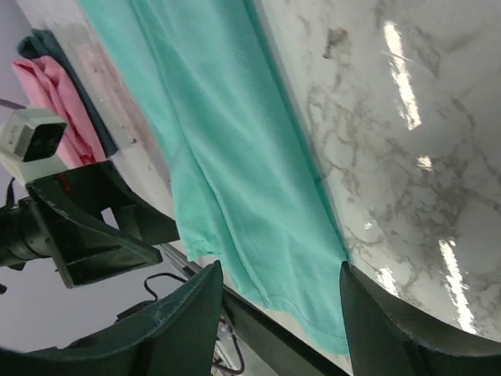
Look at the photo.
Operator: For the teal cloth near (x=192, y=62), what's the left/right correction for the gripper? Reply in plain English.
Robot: About 43 mm to the left, I think.
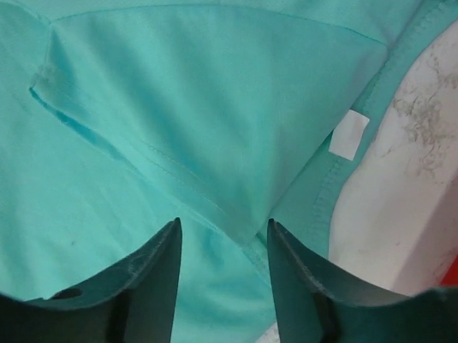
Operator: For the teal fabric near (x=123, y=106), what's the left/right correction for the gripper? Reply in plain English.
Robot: About 60 mm to the left, I think.
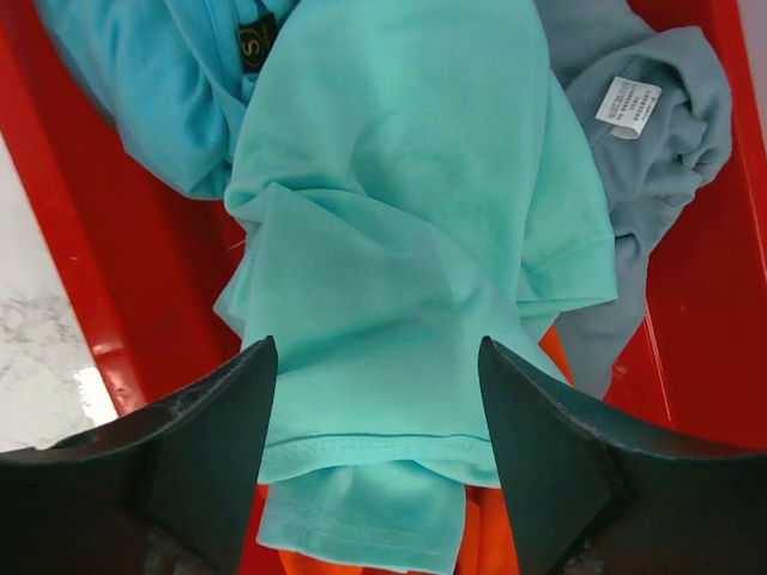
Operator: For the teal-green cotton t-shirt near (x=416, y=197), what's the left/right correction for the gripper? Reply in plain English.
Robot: About 17 mm to the right, I think.
